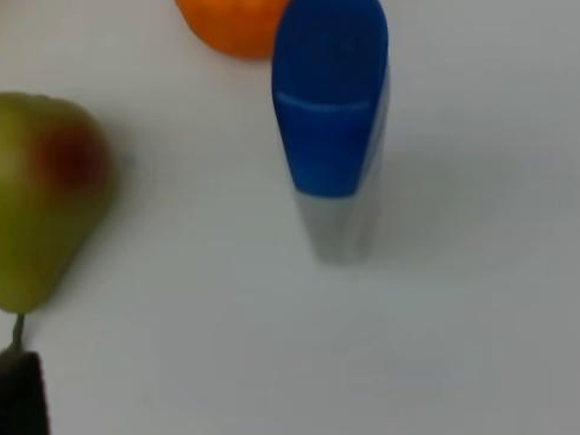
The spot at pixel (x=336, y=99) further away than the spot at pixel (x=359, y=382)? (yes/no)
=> no
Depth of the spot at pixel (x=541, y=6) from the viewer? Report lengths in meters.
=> 0.372 m
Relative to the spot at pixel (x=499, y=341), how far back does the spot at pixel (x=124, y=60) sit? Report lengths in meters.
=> 0.053 m
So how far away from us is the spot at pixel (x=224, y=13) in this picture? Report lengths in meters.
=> 0.339 m
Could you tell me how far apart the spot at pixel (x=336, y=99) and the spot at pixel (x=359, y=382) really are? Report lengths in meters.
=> 0.176 m
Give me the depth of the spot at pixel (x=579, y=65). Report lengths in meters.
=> 0.362 m
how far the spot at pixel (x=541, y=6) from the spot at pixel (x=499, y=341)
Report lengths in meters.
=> 0.176 m
